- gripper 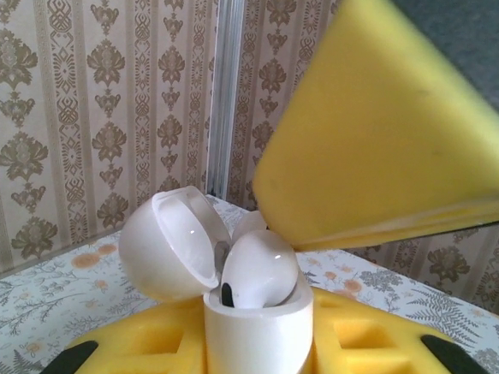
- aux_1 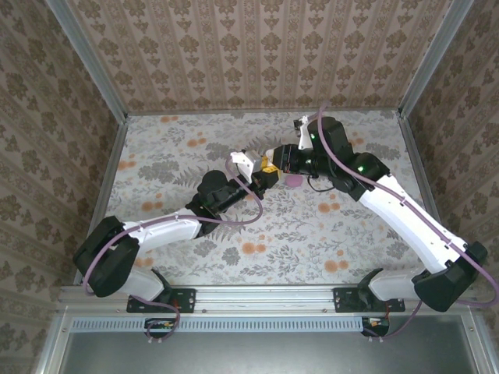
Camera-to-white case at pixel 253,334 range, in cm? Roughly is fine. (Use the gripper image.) 6cm.
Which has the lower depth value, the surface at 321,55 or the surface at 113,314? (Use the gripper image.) The surface at 321,55.
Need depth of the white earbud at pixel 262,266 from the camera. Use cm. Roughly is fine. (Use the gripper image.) 6cm.
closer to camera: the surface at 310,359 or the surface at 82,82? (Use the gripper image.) The surface at 310,359.
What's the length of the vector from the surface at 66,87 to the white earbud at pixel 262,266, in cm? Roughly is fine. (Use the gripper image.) 55cm.
